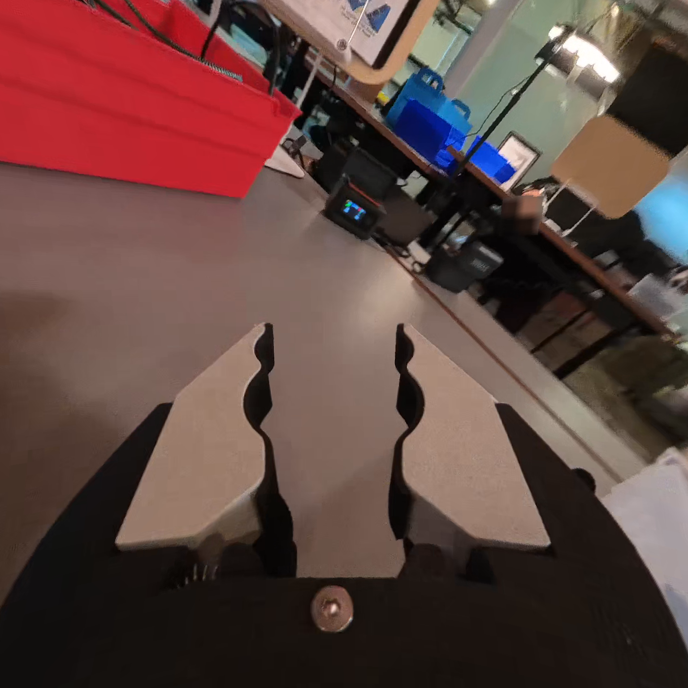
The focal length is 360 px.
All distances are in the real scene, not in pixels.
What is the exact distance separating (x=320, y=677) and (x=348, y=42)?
603 mm

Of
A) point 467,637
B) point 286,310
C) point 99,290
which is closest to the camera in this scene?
point 467,637

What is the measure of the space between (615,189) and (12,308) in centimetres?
179.1

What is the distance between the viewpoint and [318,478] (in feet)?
0.653

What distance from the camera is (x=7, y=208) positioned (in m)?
0.204

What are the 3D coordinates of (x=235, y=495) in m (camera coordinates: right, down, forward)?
(-0.021, 0.029, 0.068)

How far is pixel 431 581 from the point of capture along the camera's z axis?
52mm

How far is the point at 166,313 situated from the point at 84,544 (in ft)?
0.591

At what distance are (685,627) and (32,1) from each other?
1.334 feet

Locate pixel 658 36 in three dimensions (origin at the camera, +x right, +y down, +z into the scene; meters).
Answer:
(2.455, -2.404, 3.000)

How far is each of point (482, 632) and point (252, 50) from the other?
3.195 metres

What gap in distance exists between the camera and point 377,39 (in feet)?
1.586

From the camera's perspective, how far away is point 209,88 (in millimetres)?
264

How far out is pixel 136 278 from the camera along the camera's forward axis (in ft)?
0.735

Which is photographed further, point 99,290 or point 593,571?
point 99,290

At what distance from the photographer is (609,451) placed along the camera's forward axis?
53.2 cm

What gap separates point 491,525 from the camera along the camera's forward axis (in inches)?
2.51

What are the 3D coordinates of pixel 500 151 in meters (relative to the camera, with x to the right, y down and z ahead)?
(0.992, -1.220, 2.386)

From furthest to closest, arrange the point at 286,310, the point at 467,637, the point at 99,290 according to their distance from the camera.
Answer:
the point at 286,310, the point at 99,290, the point at 467,637

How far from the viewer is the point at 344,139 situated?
0.712 metres

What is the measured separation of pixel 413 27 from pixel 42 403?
59.0 centimetres

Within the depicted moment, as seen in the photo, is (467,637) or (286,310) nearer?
(467,637)

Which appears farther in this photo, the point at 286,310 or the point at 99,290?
the point at 286,310
